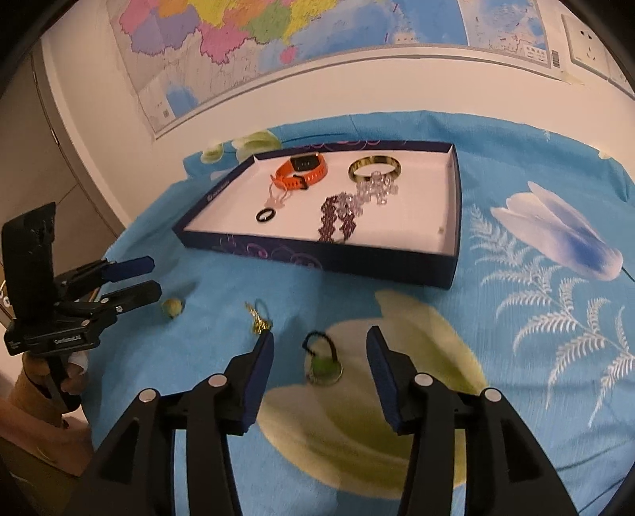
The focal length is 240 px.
Question: how far is the small yellow-green bead at (172, 307) from the dark blue tray at (317, 260) in real life
Use mm.
Answer: They're about 145 millimeters apart.

Question: how far away is the spot at (273, 284) from the spot at (293, 156)
Use mm.
Answer: Estimated: 201 millimeters.

Question: How far away does the small yellow-green bead at (172, 307) sit from the point where this was shot (mm)?
Answer: The camera is 199 millimeters from the small yellow-green bead at (172, 307).

Question: Tell me how far into the scene the spot at (425, 297) sits, measured from the camera. Use mm.
Answer: The depth is 146 millimeters.

Question: I need the depth offset of the dark blue tray at (317, 260) relative to the spot at (164, 408), please. Use mm.
Answer: The dark blue tray at (317, 260) is farther by 117 millimeters.

Question: How far does the spot at (164, 408) sit from the spot at (474, 203) (mm)?
Answer: The distance is about 262 millimeters.

Question: Find the distance between the spot at (194, 185) and the camera. Use mm.
Answer: Looks like 432 millimeters.

Question: Is the spot at (273, 284) more than 100 millimeters from where the picture was taken?
Answer: Yes.

